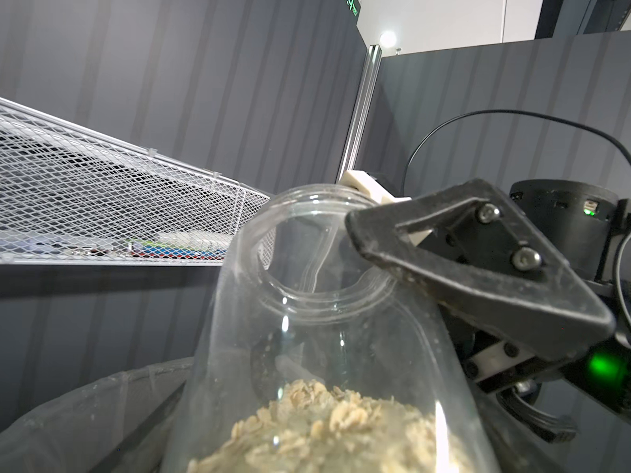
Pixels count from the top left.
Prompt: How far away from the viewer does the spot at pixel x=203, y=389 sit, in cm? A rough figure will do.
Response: ~7cm.

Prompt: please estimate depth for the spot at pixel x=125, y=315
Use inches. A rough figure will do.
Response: ~16in.

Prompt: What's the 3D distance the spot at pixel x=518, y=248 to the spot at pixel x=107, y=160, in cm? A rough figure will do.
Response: ~40cm.

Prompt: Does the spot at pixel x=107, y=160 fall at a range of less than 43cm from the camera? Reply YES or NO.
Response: YES.

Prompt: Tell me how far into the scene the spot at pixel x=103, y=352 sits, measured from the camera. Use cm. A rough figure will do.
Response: ~40cm.

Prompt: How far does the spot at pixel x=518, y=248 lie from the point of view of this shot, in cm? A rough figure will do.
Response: ~9cm.

